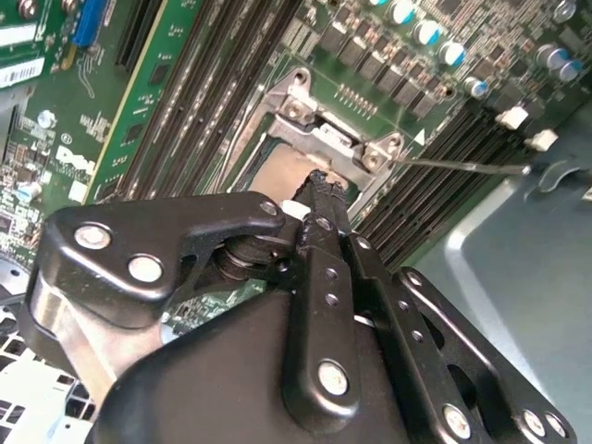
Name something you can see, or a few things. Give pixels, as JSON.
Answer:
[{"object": "thin wire locking lever", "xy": [462, 166]}]

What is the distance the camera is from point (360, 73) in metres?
0.159

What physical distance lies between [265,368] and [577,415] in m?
0.122

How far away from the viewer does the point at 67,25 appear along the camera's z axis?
13.7 centimetres

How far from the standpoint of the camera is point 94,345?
6.2cm

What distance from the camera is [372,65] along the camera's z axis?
0.155m

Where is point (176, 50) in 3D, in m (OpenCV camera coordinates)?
(-0.049, -0.070, 0.150)

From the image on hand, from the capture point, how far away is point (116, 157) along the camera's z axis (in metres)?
0.162

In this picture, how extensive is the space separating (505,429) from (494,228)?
134mm

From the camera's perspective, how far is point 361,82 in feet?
0.545

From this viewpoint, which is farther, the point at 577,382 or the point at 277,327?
the point at 577,382

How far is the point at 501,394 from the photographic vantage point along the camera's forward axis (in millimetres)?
84

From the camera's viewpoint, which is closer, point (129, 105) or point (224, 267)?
point (224, 267)

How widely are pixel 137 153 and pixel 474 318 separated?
18.1 cm

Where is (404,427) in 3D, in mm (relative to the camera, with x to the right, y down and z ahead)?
(21, 39, 68)

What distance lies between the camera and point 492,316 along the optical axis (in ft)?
0.546

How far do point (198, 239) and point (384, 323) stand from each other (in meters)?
0.049

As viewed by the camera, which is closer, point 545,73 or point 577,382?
point 577,382
